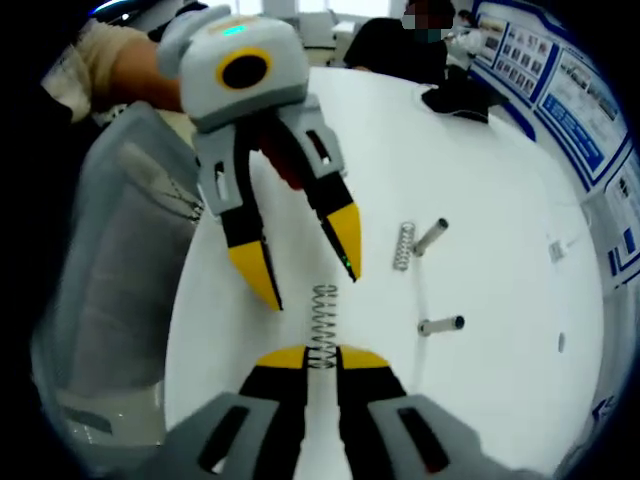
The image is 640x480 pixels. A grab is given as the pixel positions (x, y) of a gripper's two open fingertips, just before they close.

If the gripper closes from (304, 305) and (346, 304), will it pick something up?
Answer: Yes

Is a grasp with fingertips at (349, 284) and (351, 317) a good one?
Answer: No

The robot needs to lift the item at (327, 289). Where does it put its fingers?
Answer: [[302, 300], [347, 302]]

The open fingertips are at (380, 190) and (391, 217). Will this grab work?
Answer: No

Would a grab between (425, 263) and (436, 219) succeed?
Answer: Yes

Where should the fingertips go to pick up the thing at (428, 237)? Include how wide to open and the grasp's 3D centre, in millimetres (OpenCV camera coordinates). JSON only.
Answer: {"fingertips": [[416, 224], [428, 256]], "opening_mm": 33, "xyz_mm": [94, -8, 185]}

